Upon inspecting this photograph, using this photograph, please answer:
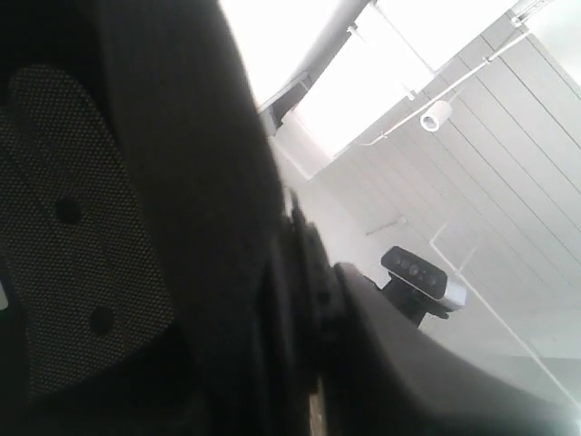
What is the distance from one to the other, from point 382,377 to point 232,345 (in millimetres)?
25

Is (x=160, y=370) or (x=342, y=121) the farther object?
(x=342, y=121)

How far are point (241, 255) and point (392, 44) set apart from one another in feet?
9.231

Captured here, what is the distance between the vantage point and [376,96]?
2.946m

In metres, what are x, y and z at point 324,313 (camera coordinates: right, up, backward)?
(0.008, -0.025, -0.098)

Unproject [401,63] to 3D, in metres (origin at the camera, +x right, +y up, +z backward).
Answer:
(0.685, 0.817, -2.723)

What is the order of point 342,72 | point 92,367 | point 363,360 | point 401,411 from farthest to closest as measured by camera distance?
point 342,72
point 92,367
point 363,360
point 401,411

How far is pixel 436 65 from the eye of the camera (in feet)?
8.731

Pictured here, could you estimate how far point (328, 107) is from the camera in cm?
316.6

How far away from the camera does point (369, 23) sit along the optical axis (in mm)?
2618

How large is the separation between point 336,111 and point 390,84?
456 mm

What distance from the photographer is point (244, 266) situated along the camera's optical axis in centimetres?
7.7

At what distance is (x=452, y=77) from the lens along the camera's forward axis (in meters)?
3.306

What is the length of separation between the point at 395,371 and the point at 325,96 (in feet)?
10.278

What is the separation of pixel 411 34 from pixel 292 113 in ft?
3.531

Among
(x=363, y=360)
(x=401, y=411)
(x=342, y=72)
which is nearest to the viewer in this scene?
(x=401, y=411)

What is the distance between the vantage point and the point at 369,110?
3.045 m

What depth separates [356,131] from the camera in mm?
3221

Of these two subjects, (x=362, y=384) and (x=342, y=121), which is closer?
(x=362, y=384)

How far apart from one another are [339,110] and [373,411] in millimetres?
3159

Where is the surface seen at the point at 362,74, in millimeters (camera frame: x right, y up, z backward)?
(472, 786, -2863)

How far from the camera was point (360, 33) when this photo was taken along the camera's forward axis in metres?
2.680

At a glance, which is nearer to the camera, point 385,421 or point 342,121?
point 385,421
